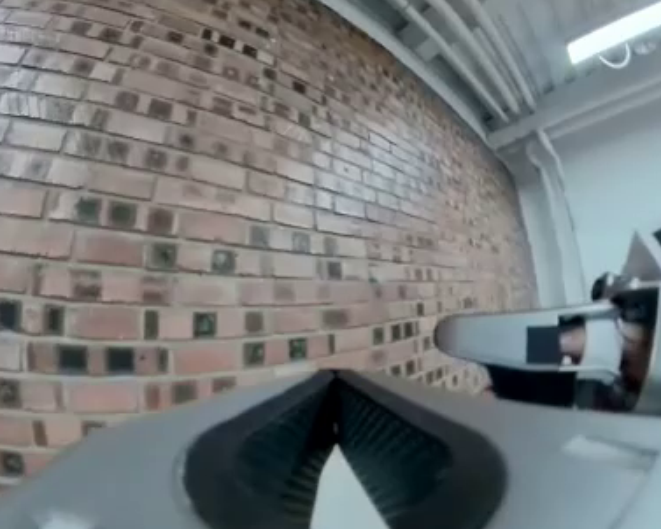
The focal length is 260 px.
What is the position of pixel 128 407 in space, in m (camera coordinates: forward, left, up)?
(0.329, 0.312, -0.231)

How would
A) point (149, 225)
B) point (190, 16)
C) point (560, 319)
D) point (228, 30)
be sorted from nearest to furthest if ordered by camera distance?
point (560, 319) → point (149, 225) → point (190, 16) → point (228, 30)

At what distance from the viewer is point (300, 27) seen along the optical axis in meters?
0.72

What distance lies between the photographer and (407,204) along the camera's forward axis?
910 millimetres

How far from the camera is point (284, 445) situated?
7.4cm

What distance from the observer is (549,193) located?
2071mm

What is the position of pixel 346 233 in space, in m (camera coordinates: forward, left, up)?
(0.688, -0.042, 0.080)

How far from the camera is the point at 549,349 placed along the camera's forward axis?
4.17 inches

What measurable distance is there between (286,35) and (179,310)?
870 mm

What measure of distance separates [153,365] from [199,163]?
0.38m

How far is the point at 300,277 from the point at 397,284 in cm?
34.3

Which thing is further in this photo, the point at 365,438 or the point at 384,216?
the point at 384,216

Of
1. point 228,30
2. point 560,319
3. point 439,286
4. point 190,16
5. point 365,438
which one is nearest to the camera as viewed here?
point 365,438

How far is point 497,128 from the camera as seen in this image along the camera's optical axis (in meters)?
2.03

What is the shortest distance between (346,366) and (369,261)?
0.28 m

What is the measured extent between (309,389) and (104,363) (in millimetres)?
421

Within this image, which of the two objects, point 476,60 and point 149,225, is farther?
point 476,60

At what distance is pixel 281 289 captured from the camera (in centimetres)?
54.1

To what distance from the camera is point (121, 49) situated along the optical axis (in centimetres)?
35.9

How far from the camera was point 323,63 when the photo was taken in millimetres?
760

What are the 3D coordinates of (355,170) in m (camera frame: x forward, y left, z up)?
(0.755, -0.075, 0.279)

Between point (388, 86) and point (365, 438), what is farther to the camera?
point (388, 86)

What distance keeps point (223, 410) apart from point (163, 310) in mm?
405
